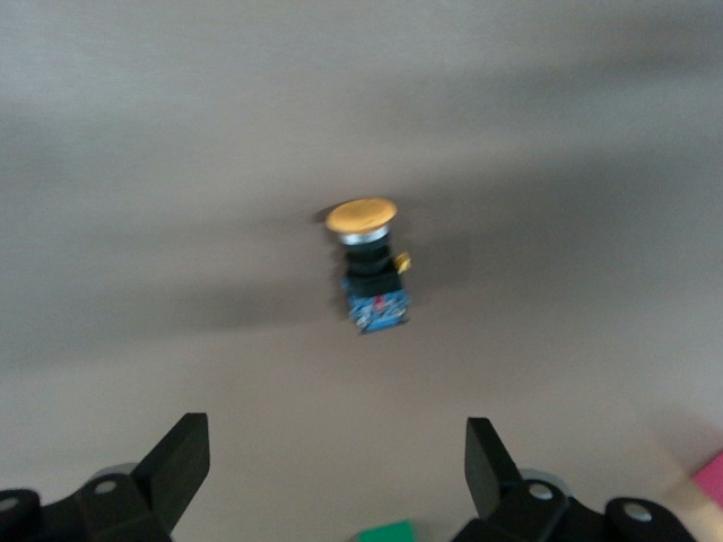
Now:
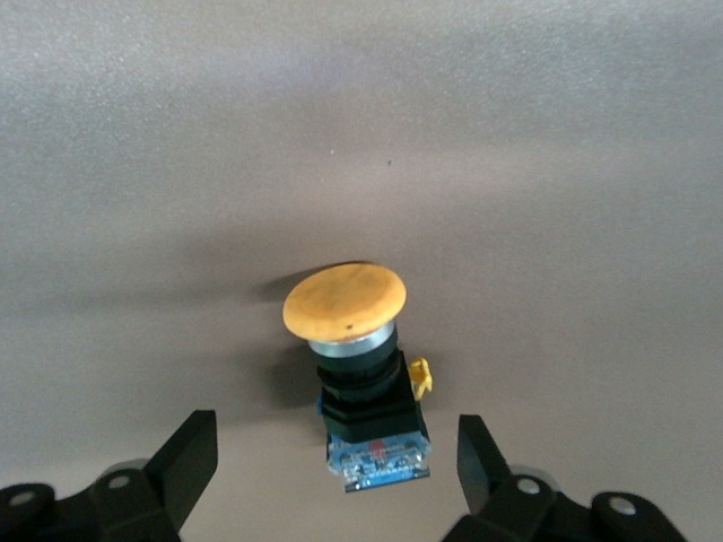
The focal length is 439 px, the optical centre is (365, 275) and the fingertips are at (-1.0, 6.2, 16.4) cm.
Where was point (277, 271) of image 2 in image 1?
[318, 205]
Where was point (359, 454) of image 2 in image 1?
[369, 306]
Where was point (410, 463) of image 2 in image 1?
[398, 312]
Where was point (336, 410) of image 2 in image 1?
[356, 278]
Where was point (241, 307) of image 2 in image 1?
[297, 227]
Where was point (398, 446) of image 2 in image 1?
[391, 301]
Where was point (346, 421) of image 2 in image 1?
[362, 283]
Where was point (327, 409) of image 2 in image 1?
[352, 279]
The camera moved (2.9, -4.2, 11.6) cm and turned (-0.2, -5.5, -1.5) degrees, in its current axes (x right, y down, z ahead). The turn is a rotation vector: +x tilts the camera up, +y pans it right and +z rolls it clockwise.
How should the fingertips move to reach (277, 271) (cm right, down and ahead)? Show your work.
In image 1: (318, 205)
Lens distortion: small
Corrected for the turn = (318, 205) rotated by (0.2, 5.5, 1.5) degrees = (362, 203)
Shift in x = 362 - 277 = 85 px
Pixels from centre = 362 - 365 = -3 px
Depth = (focal length · move right - pixels from centre · move ahead) / shift = (439 · 2.9 - (-3) · 11.6) / 85 = (1273.1 - (-34.8)) / 85 = 1307.9 / 85 = 15.4 cm
Right of the camera = (x - centre x) · depth / focal length = (277 - 365) · 15.4 / 439 = -3.1 cm
Down from the camera = (y - centre y) · depth / focal length = (271 - 275) · 15.4 / 439 = -0.1 cm
Offset = (right, down, depth) - fingertips = (-3.1, -0.1, 15.4) - (-1.0, 6.2, 16.4) = (-2.1, -6.3, -1.0) cm
Between the fingers? no
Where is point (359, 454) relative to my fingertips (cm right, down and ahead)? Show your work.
In image 1: (369, 306)
Lens distortion: small
Corrected for the turn = (369, 306) rotated by (0.2, 5.5, 1.5) degrees = (411, 305)
Shift in y = 305 - 454 = -149 px
Pixels from centre = 305 - 275 = 30 px
Depth = (focal length · move down - pixels from centre · move ahead) / shift = (439 · (-4.2) - 30 · 11.6) / (-149) = (-1843.8 - 348) / (-149) = -2191.8 / (-149) = 14.7 cm
Right of the camera = (x - centre x) · depth / focal length = (359 - 365) · 14.7 / 439 = -0.2 cm
Down from the camera = (y - centre y) · depth / focal length = (454 - 275) · 14.7 / 439 = 6.0 cm
Offset = (right, down, depth) - fingertips = (-0.2, 6.0, 14.7) - (-1.0, 6.2, 16.4) = (0.8, -0.2, -1.7) cm
Between the fingers? yes
